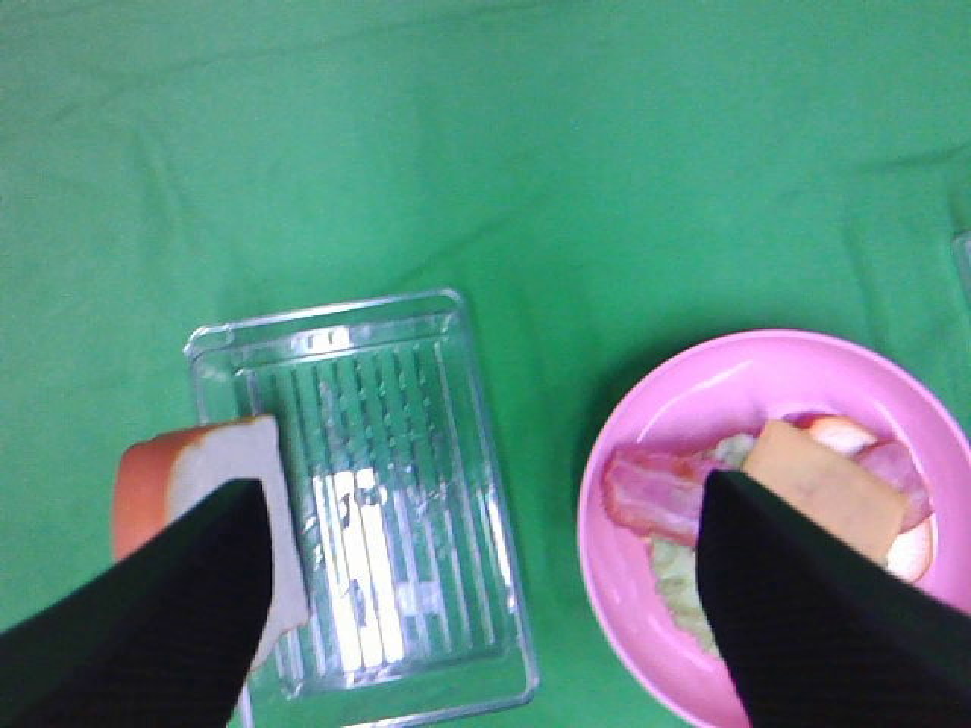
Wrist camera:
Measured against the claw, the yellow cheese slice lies right.
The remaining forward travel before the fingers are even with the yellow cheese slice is 216 millimetres.
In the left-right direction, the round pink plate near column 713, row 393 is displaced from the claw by 128 millimetres right.
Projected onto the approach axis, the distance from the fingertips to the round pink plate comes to 262 millimetres.
